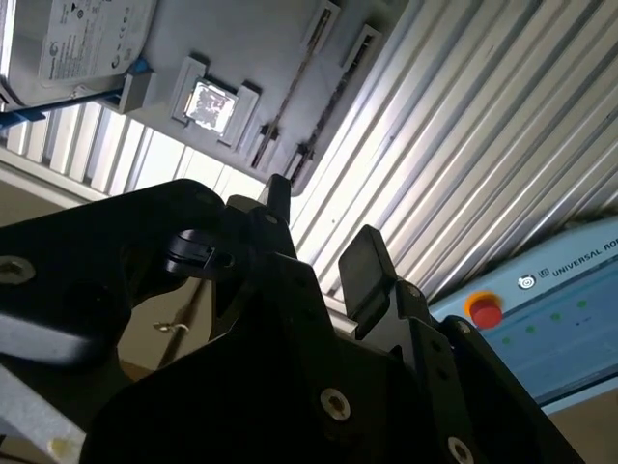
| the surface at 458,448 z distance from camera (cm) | 6.6 |
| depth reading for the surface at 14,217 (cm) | 40.0 |
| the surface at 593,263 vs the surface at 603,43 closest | surface at 603,43 |
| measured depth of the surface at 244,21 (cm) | 29.9 |
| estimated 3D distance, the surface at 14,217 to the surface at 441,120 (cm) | 44.2 |
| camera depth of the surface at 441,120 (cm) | 33.8 |
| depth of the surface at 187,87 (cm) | 31.5 |
